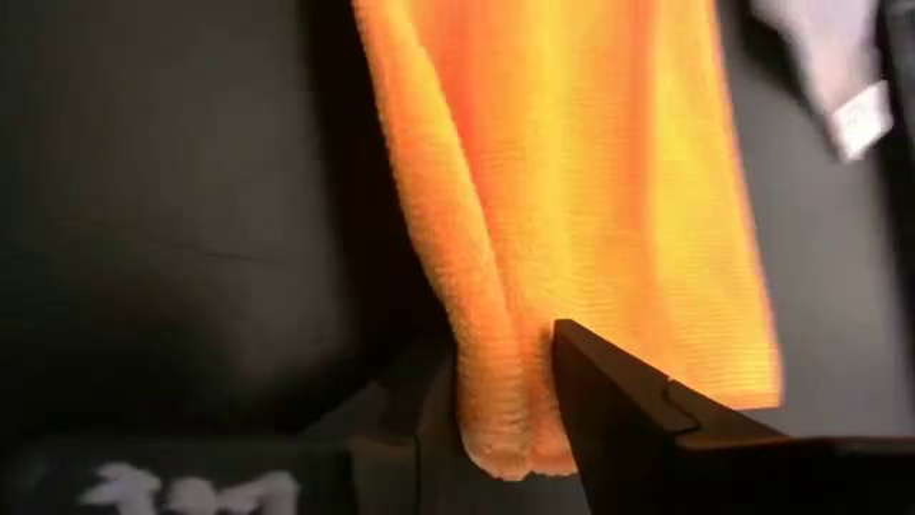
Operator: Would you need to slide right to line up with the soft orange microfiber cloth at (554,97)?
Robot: Yes
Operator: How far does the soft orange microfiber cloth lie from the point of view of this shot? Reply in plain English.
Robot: That's 4.9 in.
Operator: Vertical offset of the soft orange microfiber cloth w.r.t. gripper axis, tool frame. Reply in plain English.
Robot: I'd say 2.1 in up.
